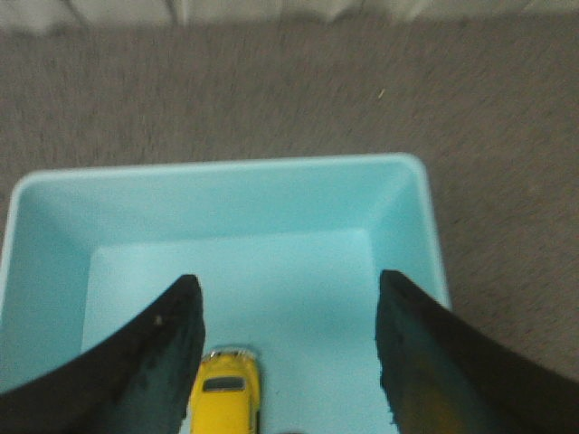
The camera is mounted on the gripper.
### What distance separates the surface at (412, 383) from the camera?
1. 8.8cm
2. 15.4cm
1

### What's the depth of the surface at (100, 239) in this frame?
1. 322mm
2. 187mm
1

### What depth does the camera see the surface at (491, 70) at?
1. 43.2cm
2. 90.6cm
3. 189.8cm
1

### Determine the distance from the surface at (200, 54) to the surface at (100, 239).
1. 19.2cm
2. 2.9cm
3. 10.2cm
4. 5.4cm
1

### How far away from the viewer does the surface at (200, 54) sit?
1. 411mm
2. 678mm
1

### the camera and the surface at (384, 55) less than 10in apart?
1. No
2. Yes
1

